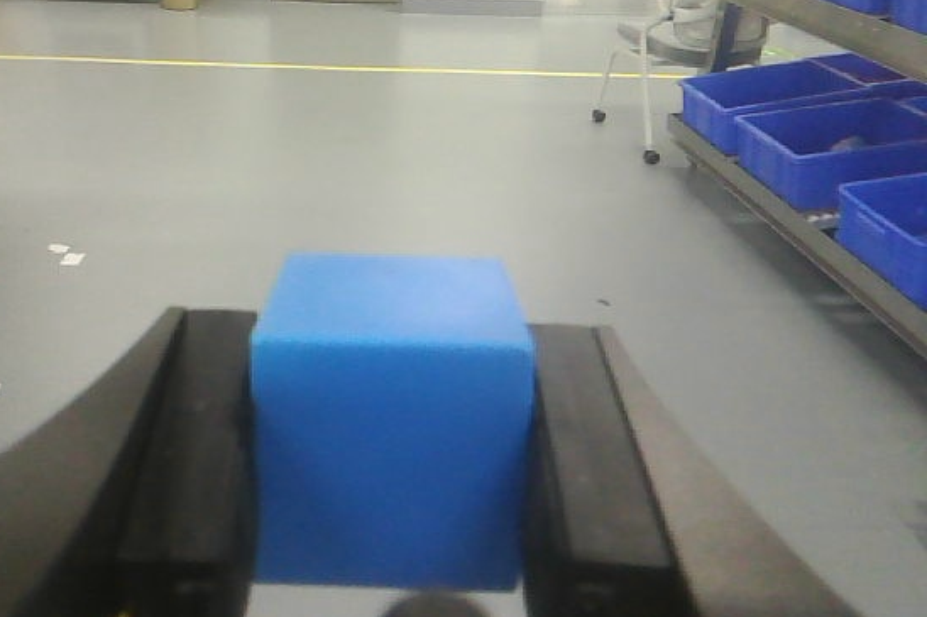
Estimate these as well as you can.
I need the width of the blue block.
31 millimeters
